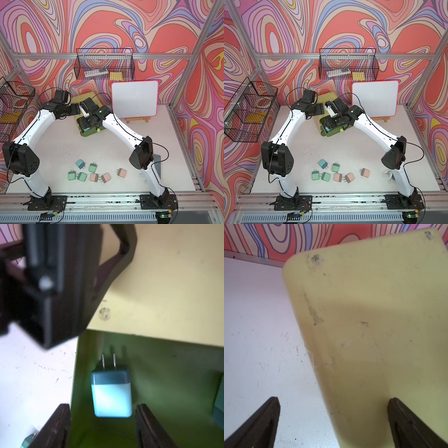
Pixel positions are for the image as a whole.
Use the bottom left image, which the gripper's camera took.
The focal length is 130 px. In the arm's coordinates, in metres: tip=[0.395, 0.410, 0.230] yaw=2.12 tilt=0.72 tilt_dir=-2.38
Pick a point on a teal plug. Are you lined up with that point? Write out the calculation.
Teal plug: at (111, 394)
Spot straight below the gripper: (115, 399)
Gap right in the picture ≈ -0.003 m
Gap up in the picture ≈ 0.004 m
Picture right, in the arm's axes = (cos(yaw), sin(yaw)) = (cos(2.12), sin(2.12)) = (-0.522, 0.853)
Picture up, in the arm's axes = (-sin(yaw), cos(yaw)) = (-0.853, -0.522)
Move = gap right × picture right + gap up × picture up = -0.003 × (-0.522, 0.853) + 0.004 × (-0.853, -0.522) = (-0.002, -0.005) m
Goal = tip + move = (0.395, 0.410) + (-0.002, -0.005) = (0.393, 0.405) m
Distance to move = √((-0.002)² + (-0.005)²) = 0.005 m
Lined up (within 0.02 m)? 0.005 < 0.02, so yes
